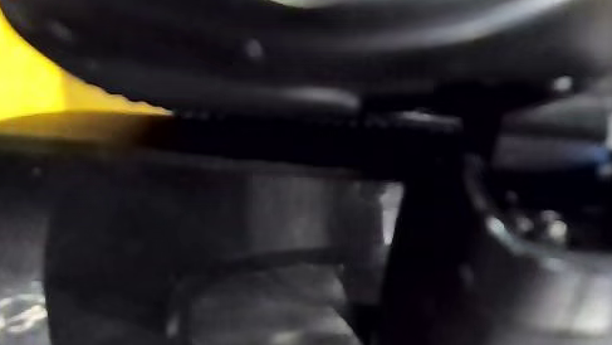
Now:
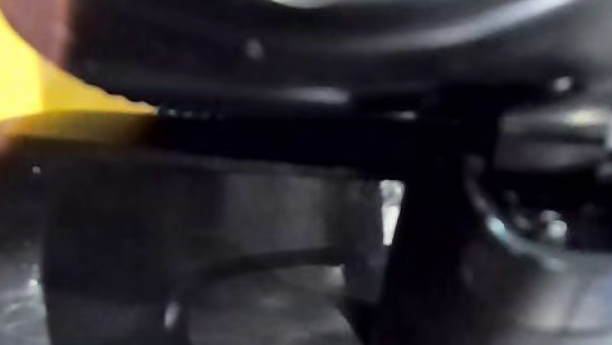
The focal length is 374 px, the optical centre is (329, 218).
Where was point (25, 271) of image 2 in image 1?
moved
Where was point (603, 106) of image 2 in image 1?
on the gripper
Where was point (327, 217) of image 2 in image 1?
moved
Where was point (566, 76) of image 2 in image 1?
on the gripper
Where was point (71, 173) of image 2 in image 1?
on the gripper
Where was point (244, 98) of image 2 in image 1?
on the gripper
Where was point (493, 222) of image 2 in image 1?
on the gripper
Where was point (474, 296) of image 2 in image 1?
on the gripper
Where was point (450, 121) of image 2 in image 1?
on the gripper
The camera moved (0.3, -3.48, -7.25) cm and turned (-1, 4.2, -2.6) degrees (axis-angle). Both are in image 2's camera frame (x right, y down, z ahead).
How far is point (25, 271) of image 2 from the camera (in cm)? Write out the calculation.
Same point in image 1: it moved, so can't triangulate
Depth ≈ 11.2 cm
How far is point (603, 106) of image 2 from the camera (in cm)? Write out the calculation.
Same point in image 1: it moves with the camera, so can't triangulate
Depth ≈ 5.3 cm
